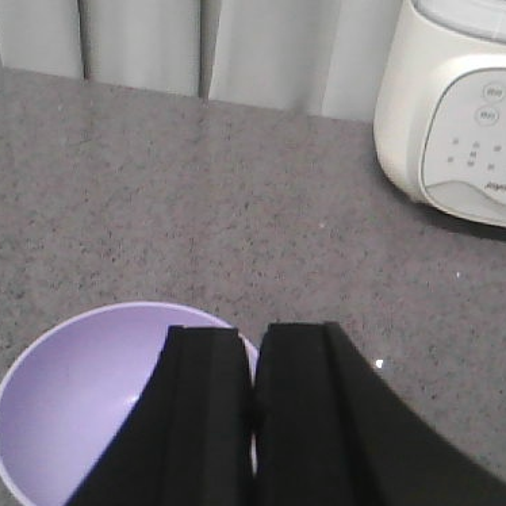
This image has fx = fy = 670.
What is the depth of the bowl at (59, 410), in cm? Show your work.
Real size ≈ 12.1 cm
Opposite edges: (0, 475), (160, 303)
Size in the image = √((160 − 0)² + (475 − 303)²) = 235 px
Depth = focal length × real size ÷ size in the image = 670 × 12.1 ÷ 235 = 34.5 cm
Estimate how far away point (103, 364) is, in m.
0.372
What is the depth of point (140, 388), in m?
0.376
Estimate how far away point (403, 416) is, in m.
0.086
